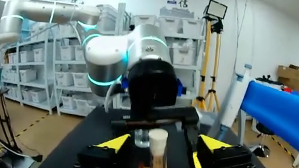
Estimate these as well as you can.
the stopper at (158, 138), width I'd say 1.9 cm.
Please report the distance between the lens and the stopper at (158, 138). About 14.9 cm from the camera.
